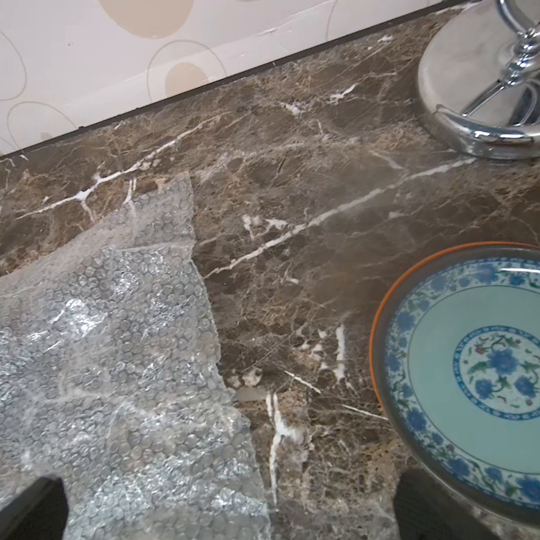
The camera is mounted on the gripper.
Input: Is the round grey-rimmed dinner plate at (x=525, y=384) positioned less than 30 centimeters from the arm's fingertips?
Output: yes
Input: Is the chrome round-based stand at (x=525, y=82) positioned less than 76 centimeters from the arm's fingertips?
Output: yes
